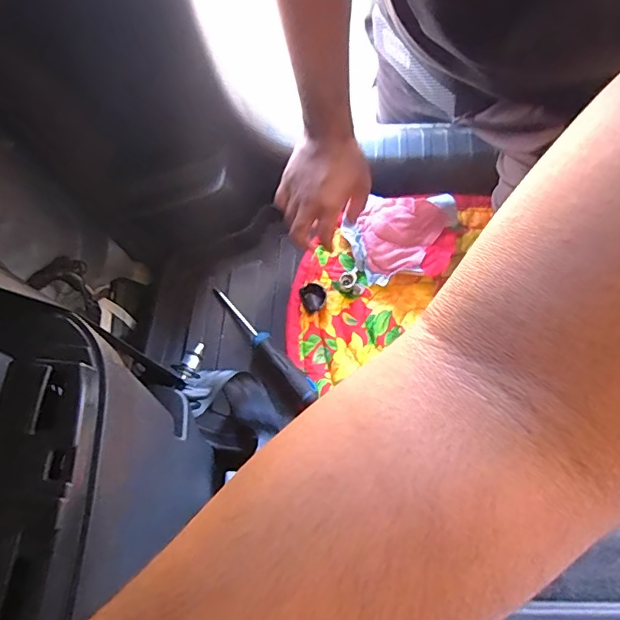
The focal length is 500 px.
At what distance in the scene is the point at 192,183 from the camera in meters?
0.59

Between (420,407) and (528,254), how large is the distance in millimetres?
56

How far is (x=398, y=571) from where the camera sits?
0.14m

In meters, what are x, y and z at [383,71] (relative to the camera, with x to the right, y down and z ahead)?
(0.105, -0.343, 0.712)

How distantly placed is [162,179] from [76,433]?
0.38m

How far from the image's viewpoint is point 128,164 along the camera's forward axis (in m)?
0.53

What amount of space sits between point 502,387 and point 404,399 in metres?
0.03

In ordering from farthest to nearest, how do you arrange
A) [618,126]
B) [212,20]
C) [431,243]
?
[431,243] > [212,20] > [618,126]

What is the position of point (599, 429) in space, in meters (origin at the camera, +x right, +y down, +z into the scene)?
(0.077, 0.031, 0.133)

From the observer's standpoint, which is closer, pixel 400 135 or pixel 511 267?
pixel 511 267

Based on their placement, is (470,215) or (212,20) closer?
(212,20)

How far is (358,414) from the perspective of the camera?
16.5 cm

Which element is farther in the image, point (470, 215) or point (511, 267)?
point (470, 215)

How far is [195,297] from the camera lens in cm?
68.7

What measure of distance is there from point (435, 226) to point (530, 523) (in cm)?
57.6

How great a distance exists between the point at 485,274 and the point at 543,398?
0.133 feet

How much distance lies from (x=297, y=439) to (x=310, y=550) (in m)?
0.04

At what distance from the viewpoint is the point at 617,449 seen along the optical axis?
13.3 cm

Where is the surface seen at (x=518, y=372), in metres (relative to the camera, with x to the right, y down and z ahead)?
(0.059, 0.018, 0.143)

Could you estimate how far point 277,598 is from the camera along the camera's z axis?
14.3 cm

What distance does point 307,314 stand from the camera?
0.67 metres

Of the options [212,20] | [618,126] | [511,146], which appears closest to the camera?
[618,126]

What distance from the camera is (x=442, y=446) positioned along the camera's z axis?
147 millimetres
